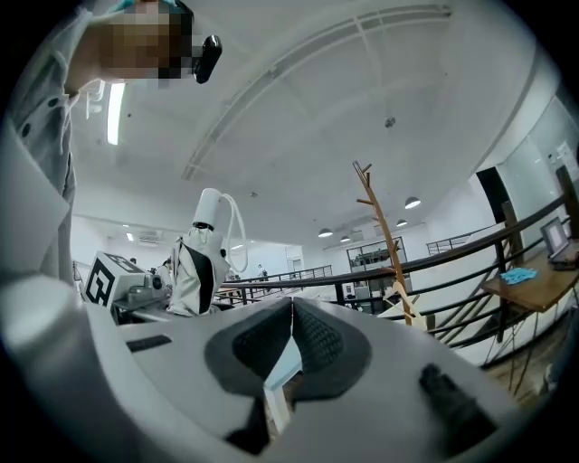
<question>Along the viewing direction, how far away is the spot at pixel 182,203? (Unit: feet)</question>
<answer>10.6 feet.</answer>
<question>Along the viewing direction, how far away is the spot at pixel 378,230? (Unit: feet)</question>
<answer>19.1 feet.</answer>
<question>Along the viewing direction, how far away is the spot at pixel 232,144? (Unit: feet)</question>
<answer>7.8 feet.</answer>
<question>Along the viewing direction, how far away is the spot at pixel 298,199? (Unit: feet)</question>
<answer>15.1 feet.</answer>
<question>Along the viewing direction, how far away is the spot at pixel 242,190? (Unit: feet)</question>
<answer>12.6 feet.</answer>
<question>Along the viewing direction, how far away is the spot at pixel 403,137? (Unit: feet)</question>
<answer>8.0 feet.</answer>
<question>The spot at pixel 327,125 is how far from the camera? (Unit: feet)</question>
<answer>It's roughly 7.5 feet from the lens.</answer>
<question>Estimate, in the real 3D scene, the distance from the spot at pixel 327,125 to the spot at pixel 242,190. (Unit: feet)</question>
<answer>It comes to 9.2 feet.</answer>
